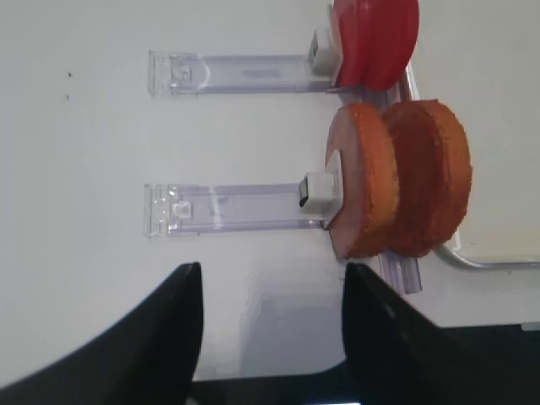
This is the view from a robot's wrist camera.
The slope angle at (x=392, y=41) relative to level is 52°.
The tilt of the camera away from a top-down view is 18°.
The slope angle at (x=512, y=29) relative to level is 2°.
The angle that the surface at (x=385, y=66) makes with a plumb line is 19°.
